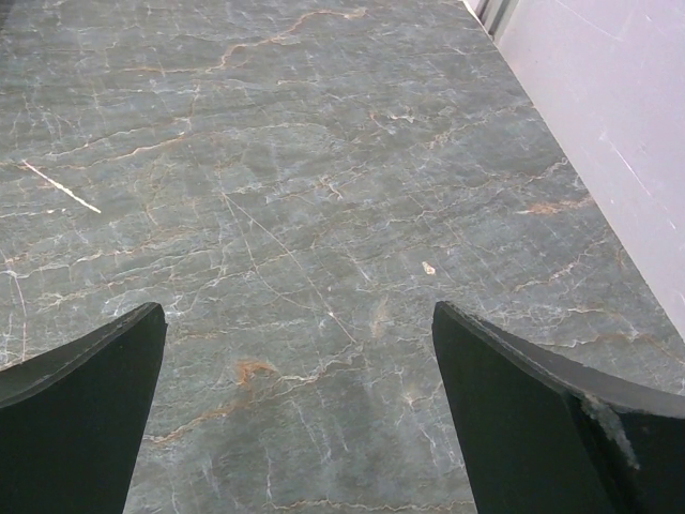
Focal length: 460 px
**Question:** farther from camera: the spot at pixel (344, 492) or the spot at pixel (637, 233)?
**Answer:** The spot at pixel (637, 233)

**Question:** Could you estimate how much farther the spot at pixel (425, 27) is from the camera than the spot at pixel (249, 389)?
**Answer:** 10 inches

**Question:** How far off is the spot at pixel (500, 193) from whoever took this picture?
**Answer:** 14 inches

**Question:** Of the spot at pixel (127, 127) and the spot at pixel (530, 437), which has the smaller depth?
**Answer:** The spot at pixel (530, 437)

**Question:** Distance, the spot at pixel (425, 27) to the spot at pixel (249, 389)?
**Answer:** 17 inches

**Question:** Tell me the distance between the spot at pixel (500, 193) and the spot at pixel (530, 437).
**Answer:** 11 inches

